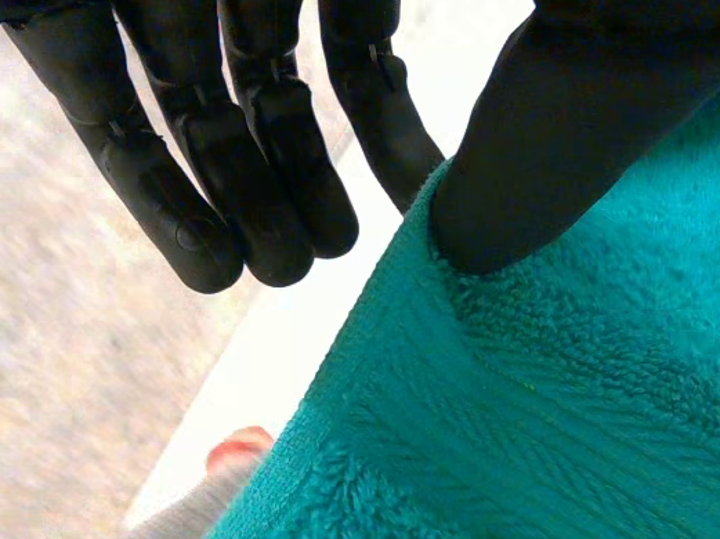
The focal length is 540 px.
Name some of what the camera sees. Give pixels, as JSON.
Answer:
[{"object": "towel", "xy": [557, 441]}]

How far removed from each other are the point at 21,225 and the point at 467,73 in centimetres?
42.4

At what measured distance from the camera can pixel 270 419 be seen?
1.424 ft

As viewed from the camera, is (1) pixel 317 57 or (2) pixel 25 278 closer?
(2) pixel 25 278

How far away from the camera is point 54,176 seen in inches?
18.44

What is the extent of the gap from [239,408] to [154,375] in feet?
0.357

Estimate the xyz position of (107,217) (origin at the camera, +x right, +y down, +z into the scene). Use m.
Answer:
(-0.234, -0.048, 0.494)

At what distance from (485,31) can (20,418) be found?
0.566 meters

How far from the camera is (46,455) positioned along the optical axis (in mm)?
473

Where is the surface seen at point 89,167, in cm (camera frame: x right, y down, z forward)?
(-24.6, -9.2, 48.4)

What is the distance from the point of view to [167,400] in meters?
0.533

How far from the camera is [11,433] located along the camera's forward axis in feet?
1.500

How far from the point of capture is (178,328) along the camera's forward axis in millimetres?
537

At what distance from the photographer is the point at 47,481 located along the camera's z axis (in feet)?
1.558

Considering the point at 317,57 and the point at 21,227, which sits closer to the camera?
the point at 21,227

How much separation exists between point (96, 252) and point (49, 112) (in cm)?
12.6

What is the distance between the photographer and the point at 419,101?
1.877 ft
